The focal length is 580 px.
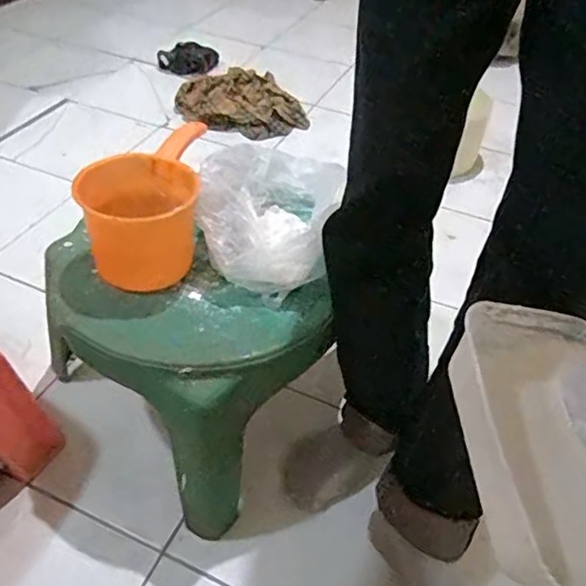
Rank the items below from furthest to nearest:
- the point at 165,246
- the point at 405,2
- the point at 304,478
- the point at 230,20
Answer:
the point at 230,20 > the point at 304,478 > the point at 165,246 > the point at 405,2

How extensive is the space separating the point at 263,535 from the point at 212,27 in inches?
77.79

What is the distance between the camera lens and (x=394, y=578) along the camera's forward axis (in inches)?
27.38

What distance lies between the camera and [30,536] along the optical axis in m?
0.72

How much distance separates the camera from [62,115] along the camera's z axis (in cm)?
144.6

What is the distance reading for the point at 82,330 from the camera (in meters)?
0.62

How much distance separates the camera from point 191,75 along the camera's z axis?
5.369 feet

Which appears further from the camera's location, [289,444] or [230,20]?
[230,20]

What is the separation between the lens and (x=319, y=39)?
6.771 feet

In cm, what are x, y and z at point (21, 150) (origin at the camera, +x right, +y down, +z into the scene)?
(-62.4, -32.7, 133.2)

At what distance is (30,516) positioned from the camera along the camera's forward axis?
73.3cm

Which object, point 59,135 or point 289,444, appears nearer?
point 289,444

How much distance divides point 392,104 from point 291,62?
1.61 metres

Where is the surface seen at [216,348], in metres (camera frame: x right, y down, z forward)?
(-0.083, 0.060, 0.625)

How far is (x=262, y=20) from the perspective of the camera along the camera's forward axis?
2.12m

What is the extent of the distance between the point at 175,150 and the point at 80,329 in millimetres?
254

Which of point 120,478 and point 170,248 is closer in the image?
point 170,248

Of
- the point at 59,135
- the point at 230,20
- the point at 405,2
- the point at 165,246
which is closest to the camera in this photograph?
the point at 405,2

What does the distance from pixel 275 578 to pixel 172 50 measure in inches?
58.15

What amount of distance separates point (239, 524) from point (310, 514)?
0.306ft

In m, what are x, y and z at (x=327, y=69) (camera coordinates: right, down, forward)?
(0.124, -0.795, 2.054)

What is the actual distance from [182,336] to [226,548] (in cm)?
28.6

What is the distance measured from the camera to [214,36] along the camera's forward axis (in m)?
2.15
